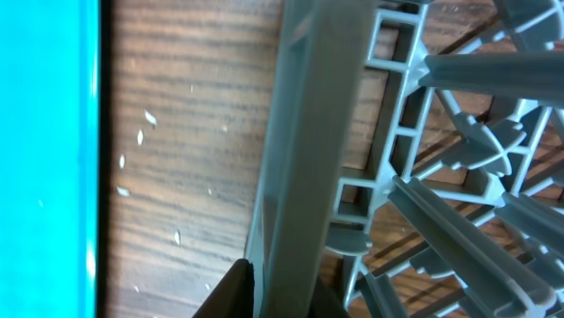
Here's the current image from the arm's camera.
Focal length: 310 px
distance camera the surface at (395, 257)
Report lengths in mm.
Somewhere near 169 millimetres.

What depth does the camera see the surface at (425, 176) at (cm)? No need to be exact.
15 centimetres from the camera.

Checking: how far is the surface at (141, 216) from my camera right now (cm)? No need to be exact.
Roughly 17 centimetres.

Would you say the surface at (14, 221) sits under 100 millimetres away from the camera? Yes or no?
No.

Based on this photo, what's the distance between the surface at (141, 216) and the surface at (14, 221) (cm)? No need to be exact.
About 7 centimetres, straight-line.

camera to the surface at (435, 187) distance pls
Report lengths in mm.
About 152 millimetres from the camera.

